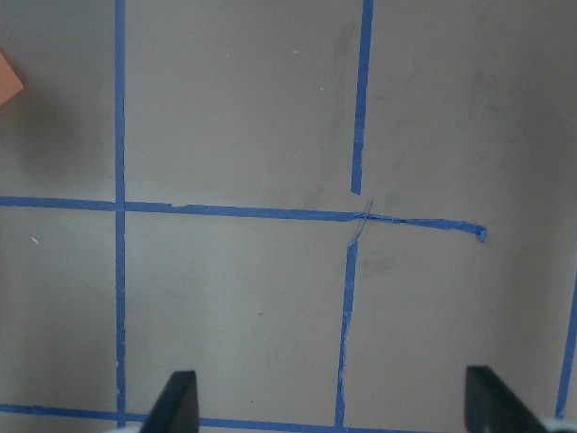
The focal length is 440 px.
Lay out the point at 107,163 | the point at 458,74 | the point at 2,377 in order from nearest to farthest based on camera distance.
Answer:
the point at 458,74 → the point at 107,163 → the point at 2,377

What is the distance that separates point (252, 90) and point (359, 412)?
1.184 ft

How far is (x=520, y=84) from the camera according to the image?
0.426 m

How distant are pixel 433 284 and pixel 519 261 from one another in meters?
0.091

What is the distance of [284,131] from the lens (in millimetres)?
443

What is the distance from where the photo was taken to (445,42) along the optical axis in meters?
0.425

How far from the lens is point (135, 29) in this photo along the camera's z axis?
43.7cm

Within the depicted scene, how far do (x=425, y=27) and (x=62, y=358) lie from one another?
515 millimetres

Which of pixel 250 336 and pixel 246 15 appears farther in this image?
pixel 250 336

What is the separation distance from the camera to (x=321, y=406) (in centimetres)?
48.0

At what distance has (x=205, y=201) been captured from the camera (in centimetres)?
45.6

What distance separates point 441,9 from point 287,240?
0.270 m

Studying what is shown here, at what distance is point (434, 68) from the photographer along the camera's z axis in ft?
1.405

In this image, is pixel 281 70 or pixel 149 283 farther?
pixel 149 283

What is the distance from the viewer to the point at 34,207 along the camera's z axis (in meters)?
0.466

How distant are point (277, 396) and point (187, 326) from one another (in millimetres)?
125

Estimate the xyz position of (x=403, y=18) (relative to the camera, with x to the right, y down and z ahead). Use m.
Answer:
(0.110, -0.191, 0.424)

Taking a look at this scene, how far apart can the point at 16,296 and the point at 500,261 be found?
1.694 feet

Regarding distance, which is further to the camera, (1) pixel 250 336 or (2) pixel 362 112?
(1) pixel 250 336

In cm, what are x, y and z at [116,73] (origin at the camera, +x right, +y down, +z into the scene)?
(-17.3, -14.3, 44.4)

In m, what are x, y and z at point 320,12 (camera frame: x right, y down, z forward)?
(0.031, -0.197, 0.427)

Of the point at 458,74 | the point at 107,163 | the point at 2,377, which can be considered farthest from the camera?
the point at 2,377

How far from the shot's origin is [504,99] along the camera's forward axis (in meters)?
0.429
